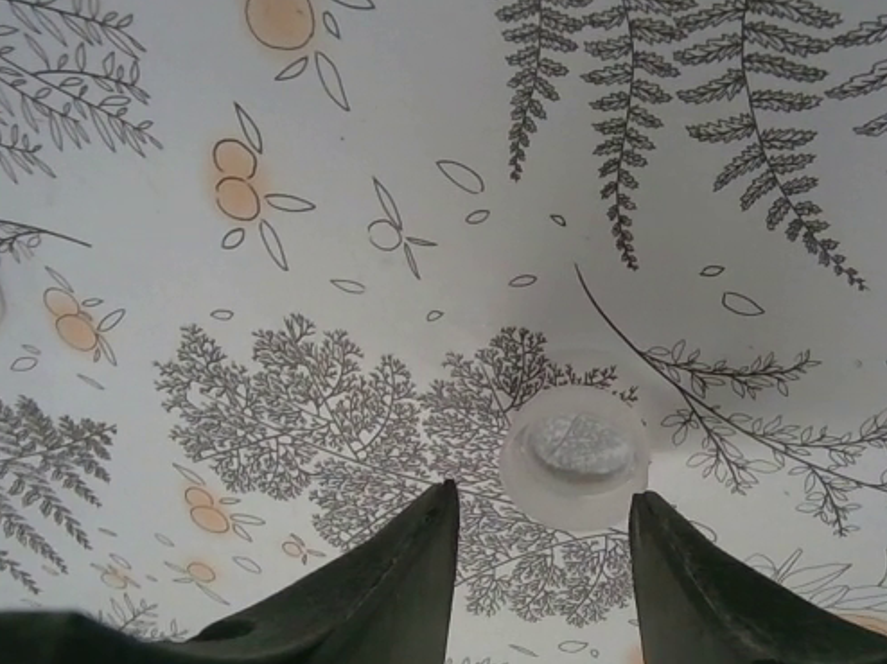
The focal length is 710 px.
Q1. Does the white cap near (x=577, y=454) measure more than 15 millimeters in width? (yes/no)
A1. Yes

Q2. To sit in the horizontal centre of the image, should the white cap near (x=577, y=454) move right or left?
A2. left

